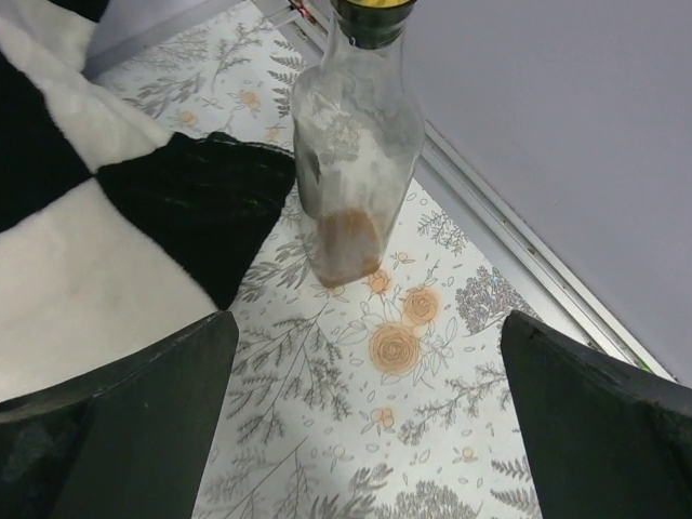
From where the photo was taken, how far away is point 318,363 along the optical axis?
13.98 inches

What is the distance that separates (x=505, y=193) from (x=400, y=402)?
213 mm

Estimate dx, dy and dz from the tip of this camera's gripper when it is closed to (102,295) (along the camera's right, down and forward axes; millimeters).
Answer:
(-137, -1, 107)

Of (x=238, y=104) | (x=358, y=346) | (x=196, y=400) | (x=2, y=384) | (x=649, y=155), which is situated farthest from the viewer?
(x=238, y=104)

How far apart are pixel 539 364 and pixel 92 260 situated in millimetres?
229

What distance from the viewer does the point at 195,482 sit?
12.0cm

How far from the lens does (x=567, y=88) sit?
1.049 feet

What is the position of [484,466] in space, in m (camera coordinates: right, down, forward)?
(0.102, 0.152, 0.334)

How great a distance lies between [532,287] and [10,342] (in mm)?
356

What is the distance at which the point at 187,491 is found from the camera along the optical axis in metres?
0.115

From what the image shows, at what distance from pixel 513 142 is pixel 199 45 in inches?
12.07

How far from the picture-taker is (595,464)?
0.085 meters

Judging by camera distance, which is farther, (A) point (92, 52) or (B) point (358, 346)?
(A) point (92, 52)

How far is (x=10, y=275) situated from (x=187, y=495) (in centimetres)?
16.8

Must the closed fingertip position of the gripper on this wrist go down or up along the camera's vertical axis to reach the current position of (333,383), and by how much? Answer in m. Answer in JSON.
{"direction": "down", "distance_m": 0.073}

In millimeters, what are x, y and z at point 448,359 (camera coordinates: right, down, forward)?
(80, 78, 360)

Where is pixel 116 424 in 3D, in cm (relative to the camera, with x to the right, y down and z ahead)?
(-4.1, 2.9, 8.4)

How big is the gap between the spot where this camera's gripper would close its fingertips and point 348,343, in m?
0.217

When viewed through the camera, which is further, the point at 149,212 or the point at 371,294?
the point at 371,294

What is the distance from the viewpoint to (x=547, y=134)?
358 mm

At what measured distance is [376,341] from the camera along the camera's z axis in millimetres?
363

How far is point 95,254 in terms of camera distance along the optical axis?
253mm

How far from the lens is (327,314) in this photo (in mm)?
369

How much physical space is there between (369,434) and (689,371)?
27.4 centimetres

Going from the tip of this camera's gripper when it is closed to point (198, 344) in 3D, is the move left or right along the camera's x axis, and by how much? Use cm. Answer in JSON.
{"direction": "left", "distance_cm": 4.5}

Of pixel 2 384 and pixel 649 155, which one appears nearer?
pixel 2 384

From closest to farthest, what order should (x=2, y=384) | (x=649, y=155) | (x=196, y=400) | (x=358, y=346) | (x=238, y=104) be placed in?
(x=196, y=400), (x=2, y=384), (x=649, y=155), (x=358, y=346), (x=238, y=104)
